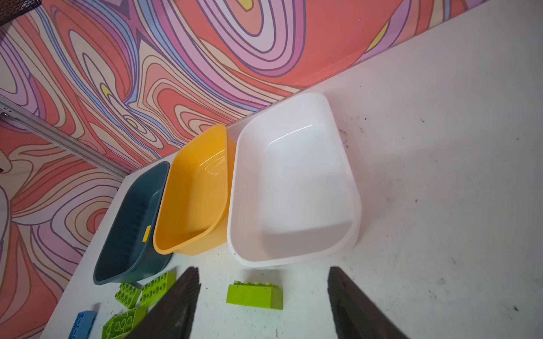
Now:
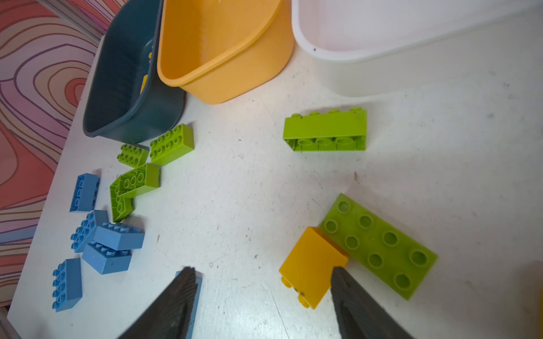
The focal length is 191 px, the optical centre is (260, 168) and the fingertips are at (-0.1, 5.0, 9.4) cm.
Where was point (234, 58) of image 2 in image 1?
[200, 240]
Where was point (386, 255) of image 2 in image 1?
out of view
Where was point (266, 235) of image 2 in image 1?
out of view
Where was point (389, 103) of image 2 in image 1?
[295, 271]
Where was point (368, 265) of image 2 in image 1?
out of view
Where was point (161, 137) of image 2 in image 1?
[150, 283]
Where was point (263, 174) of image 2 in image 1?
[220, 324]
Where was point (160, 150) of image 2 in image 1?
[148, 295]
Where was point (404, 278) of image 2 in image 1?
out of view
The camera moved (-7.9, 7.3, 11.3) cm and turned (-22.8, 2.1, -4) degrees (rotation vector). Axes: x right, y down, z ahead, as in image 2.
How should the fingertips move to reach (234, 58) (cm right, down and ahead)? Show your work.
Same point in image 1: (200, 240)
Lens distortion: small, but non-square pixels can throw off triangulation
Depth by eye ≈ 17.8 cm
Right of the camera ≈ -2.4 cm
Down from the camera ≈ -9.7 cm
From the fingertips = (right, down, depth) - fingertips = (-2.4, -9.7, 17.8) - (-0.1, 5.0, 9.4) = (-2.3, -14.7, 8.4) cm
If I closed now, would that point be between the fingertips? no
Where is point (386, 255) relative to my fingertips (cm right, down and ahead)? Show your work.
Same point in image 1: out of view, so can't triangulate
Depth by eye ≈ 12.2 cm
Right of the camera ≈ 8.1 cm
Down from the camera ≈ 5.2 cm
From the fingertips = (right, down, depth) - fingertips = (8.1, 5.2, 12.2) - (-0.1, 5.0, 9.4) = (8.2, 0.2, 2.8) cm
If I closed now, would that point be between the fingertips? no
